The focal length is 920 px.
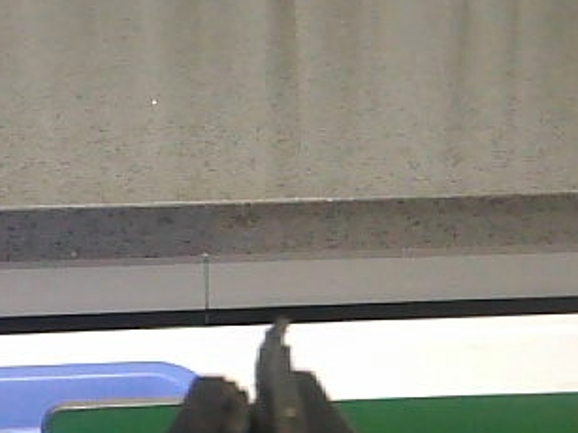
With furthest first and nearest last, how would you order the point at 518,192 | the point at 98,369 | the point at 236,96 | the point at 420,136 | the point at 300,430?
the point at 236,96 → the point at 420,136 → the point at 518,192 → the point at 98,369 → the point at 300,430

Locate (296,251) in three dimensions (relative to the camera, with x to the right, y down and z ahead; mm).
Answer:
(5, 23, 608)

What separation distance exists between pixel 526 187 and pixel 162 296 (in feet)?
0.820

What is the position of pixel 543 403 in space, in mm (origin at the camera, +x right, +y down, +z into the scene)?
(121, 90, 448)

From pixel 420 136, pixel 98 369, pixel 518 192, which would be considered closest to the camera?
pixel 98 369

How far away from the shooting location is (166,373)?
0.531 m

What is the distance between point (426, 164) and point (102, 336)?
0.822ft

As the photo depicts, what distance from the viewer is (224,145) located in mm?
675

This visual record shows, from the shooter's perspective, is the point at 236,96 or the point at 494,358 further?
the point at 236,96

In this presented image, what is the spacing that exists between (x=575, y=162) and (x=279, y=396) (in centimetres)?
56.4

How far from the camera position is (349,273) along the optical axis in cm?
62.3

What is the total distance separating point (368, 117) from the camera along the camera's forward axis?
0.724 m

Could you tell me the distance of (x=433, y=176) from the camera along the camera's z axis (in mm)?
622

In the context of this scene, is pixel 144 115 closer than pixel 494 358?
No

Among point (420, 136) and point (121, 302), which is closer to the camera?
point (121, 302)

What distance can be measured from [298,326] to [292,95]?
23.1 centimetres

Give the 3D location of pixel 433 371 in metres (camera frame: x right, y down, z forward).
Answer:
(0.091, 0.098, 0.585)

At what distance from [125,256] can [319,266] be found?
129 mm

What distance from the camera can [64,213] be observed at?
581 mm

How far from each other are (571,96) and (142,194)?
1.207 feet

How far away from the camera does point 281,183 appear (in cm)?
61.6

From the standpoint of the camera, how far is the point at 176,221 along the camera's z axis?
23.22 inches

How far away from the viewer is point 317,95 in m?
0.777
